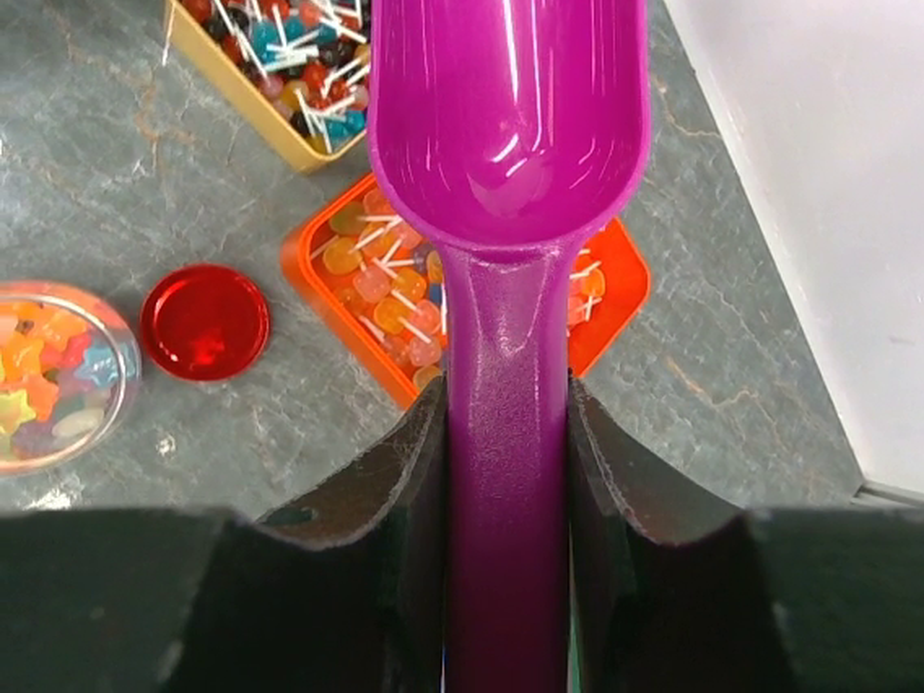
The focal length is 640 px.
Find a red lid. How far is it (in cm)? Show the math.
Position in the image: (204, 318)
Opposite edges: (204, 265), (204, 379)
Span in pixels = 379 - 265 = 114 px
Physical span ≈ 6.3 cm
Depth = focal length * physical span / span in pixels = 640 * 6.3 / 114 = 35.4 cm
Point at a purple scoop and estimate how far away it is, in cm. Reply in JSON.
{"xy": [511, 116], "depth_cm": 12.1}
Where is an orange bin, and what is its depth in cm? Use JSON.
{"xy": [627, 277], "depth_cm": 46.8}
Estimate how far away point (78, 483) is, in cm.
32.7
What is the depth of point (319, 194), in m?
0.389
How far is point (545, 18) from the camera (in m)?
0.124
